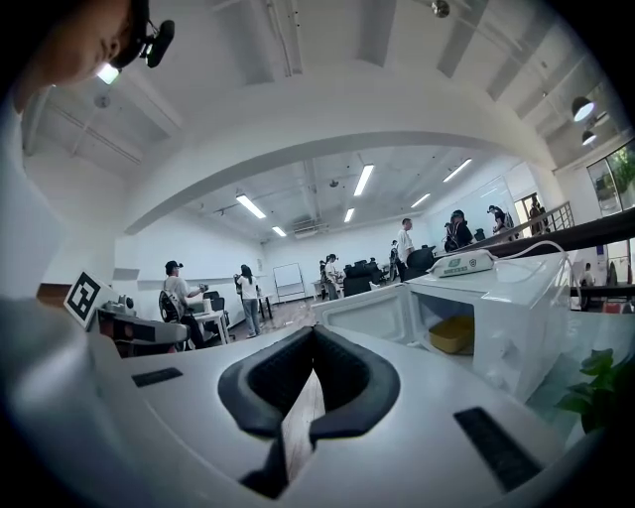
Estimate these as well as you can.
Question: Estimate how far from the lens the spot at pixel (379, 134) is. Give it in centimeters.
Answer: 109.6 centimeters.

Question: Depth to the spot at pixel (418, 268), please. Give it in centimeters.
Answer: 103.6 centimeters.

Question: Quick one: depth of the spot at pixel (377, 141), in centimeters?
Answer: 118.1 centimeters.

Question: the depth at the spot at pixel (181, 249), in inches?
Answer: 99.5 inches.

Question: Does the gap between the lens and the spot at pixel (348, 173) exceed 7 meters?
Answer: No.

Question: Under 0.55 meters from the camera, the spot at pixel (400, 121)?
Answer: No.

